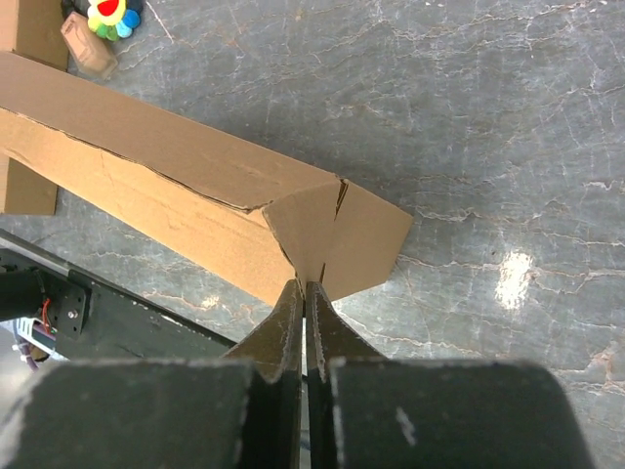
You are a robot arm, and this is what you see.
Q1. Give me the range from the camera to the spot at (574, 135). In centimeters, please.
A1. 27.0 cm

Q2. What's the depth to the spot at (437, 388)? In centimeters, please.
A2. 3.2 cm

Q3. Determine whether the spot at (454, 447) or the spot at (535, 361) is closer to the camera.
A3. The spot at (454, 447)

